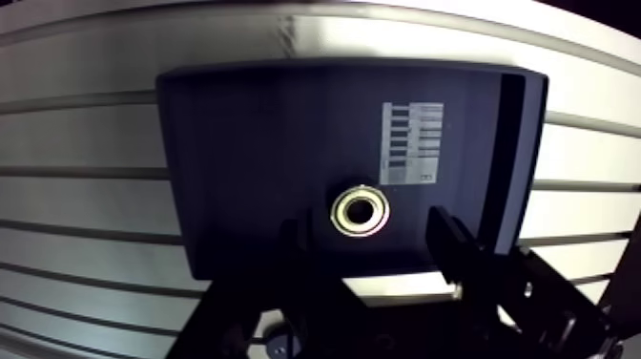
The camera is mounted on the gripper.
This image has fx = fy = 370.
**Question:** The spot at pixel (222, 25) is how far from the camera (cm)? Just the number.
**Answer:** 18

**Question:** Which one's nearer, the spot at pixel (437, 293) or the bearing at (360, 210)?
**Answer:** bearing at (360, 210)

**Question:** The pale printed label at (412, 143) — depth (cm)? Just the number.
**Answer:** 21

